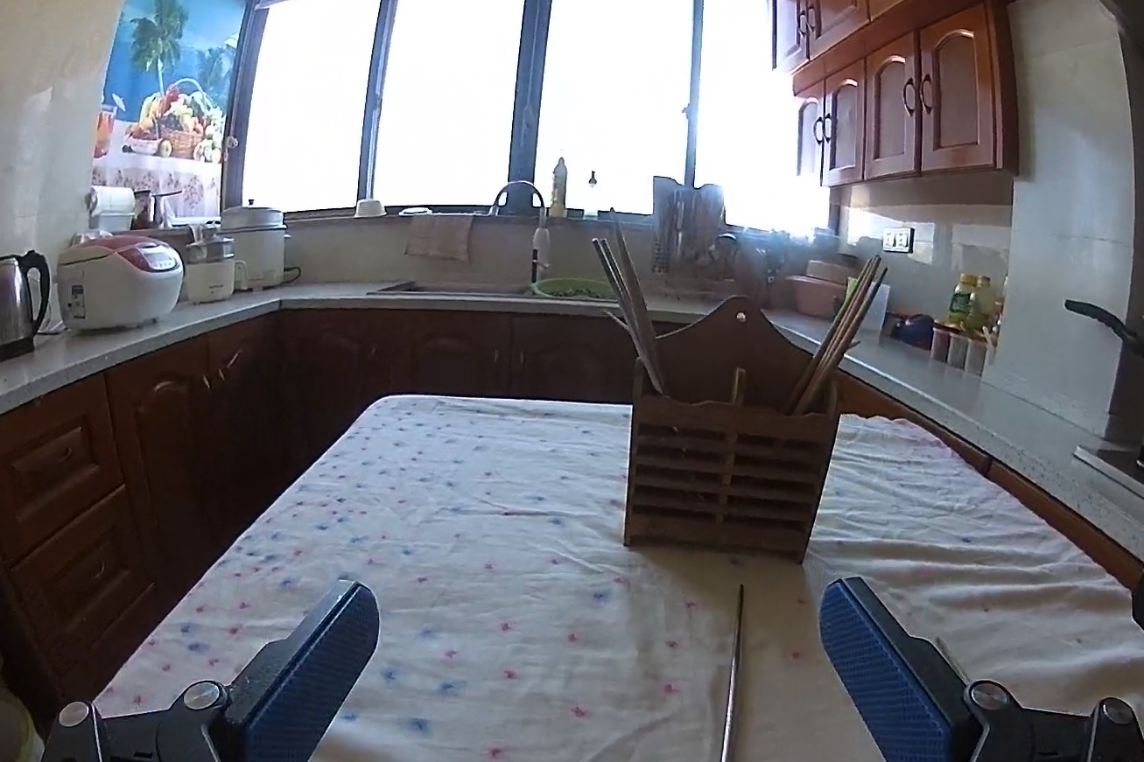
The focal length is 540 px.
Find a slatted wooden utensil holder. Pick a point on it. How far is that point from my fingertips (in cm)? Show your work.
Where the fingertips would meet: pixel (592, 568), depth ~ 13.1 cm
Slatted wooden utensil holder: pixel (719, 474), depth ~ 37.2 cm
Ahead = object depth - fingertip depth = 37.2 - 13.1 = 24.1 cm
Right of the fingertips ~ 8.8 cm
Down from the fingertips ~ -0.2 cm
Total distance = sqrt(ahead**2 + right**2 + down**2) = sqrt(24.1**2 + 8.8**2 + (-0.2)**2) = 25.7 cm
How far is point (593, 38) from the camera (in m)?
1.793
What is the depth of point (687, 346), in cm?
40.9
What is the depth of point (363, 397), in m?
1.471
